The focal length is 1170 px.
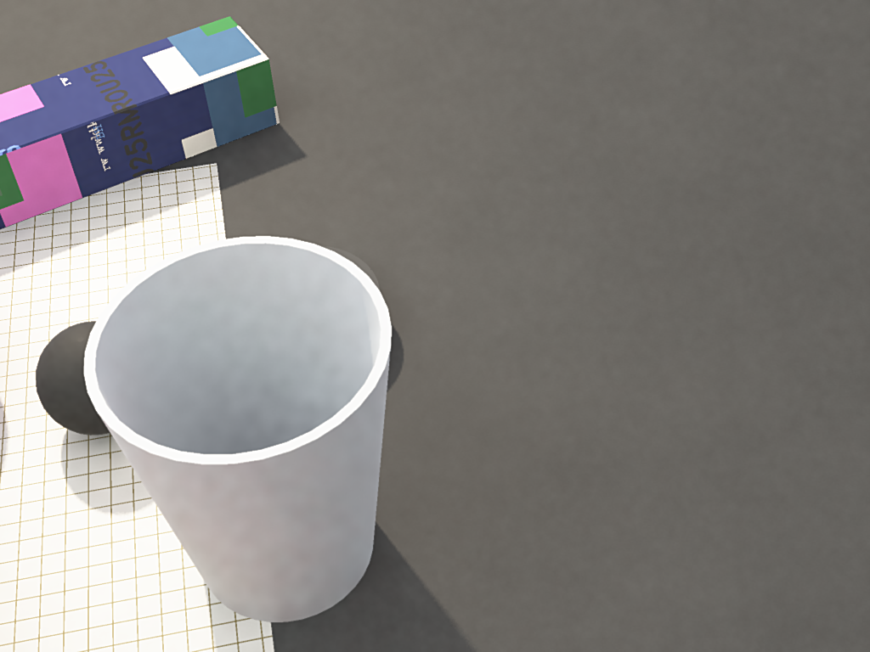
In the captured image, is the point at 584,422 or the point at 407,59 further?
the point at 407,59

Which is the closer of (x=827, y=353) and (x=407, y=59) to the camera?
(x=827, y=353)

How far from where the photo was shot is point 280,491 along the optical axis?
32.0cm

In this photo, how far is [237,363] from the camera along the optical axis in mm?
390

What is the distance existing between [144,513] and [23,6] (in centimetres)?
36.7

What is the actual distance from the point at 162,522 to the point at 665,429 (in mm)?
188

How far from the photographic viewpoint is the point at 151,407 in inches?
14.49

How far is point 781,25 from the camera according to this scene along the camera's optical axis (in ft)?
2.034

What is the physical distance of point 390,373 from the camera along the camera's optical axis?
1.521ft

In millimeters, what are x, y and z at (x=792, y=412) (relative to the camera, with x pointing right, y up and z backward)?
(135, -33, -443)

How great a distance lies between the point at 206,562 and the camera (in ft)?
1.191

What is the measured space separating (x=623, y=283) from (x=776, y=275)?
65 mm

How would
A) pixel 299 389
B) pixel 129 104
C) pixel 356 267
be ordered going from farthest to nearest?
pixel 129 104
pixel 299 389
pixel 356 267

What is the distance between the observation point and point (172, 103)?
53.6cm

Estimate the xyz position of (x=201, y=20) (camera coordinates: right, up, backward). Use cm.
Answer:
(-12.8, 16.8, -64.4)

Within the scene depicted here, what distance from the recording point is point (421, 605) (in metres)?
0.393

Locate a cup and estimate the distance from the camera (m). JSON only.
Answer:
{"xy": [251, 386], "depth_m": 0.398}

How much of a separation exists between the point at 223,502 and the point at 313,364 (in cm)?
7.9
